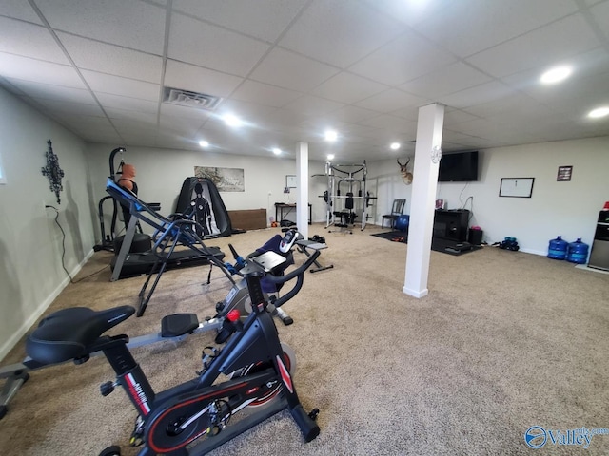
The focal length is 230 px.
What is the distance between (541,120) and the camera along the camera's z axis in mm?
3107

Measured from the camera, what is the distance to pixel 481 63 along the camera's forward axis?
171cm

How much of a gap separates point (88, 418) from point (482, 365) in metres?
2.67

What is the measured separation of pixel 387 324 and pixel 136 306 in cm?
270

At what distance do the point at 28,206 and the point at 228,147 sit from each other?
379 cm

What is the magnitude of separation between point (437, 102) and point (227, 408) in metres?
3.21

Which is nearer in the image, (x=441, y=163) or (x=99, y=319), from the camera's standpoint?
(x=99, y=319)

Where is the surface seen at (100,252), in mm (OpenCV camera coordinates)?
(-4076, 485, 4582)

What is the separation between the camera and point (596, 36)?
1402 mm

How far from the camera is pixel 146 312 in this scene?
8.00 ft

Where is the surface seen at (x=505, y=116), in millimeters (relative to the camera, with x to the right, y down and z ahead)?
(2585, -1436, 2947)

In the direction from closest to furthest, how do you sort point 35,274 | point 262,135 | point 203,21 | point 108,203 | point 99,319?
point 99,319 < point 203,21 < point 35,274 < point 262,135 < point 108,203

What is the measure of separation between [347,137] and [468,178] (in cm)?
338

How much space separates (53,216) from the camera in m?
2.85

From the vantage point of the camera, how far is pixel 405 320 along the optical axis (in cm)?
233

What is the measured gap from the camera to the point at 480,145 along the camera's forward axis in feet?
16.3

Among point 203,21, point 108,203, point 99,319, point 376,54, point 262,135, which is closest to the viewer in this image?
point 99,319

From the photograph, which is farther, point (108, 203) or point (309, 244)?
point (108, 203)

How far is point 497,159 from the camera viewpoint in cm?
518

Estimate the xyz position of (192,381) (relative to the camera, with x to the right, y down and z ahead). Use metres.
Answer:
(-0.59, 0.81, 1.21)

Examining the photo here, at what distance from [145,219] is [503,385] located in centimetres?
322

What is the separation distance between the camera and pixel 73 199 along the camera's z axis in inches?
144

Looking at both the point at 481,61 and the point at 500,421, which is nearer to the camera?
the point at 500,421
